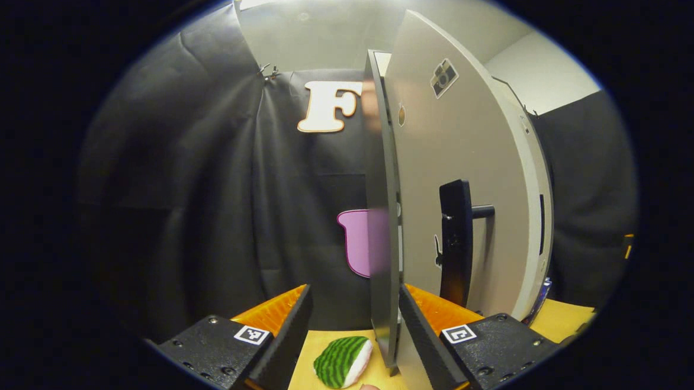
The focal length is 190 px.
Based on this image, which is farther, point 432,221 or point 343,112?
point 343,112

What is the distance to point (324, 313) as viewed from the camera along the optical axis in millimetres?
619

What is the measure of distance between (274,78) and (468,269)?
3.345 feet

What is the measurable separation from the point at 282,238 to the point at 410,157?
0.54 m

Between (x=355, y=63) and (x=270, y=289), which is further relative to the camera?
(x=355, y=63)

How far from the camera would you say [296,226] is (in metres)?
0.64

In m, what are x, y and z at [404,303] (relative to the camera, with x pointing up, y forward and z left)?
(-0.089, 0.111, -0.041)

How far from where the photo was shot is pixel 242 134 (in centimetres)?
54.7

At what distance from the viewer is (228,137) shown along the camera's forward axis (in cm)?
46.7

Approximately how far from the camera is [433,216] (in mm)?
210

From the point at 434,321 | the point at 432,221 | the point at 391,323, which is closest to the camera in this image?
the point at 434,321

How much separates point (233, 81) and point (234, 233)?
55.9cm

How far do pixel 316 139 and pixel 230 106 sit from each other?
13.60 inches

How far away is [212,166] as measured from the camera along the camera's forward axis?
15.82 inches

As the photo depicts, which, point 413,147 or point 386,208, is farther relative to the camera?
point 386,208

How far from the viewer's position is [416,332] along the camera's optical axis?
7.5 centimetres

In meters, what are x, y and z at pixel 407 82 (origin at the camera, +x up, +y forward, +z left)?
(0.210, 0.245, -0.095)

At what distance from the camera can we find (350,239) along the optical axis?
0.64 m

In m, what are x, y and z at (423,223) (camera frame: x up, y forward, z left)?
(-0.044, 0.236, -0.102)

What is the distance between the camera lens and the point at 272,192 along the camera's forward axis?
633 millimetres

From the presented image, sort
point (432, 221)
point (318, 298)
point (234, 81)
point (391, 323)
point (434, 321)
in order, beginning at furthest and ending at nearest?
point (318, 298), point (234, 81), point (391, 323), point (432, 221), point (434, 321)

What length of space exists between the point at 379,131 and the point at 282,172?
430 mm

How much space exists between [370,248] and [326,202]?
9.13 inches
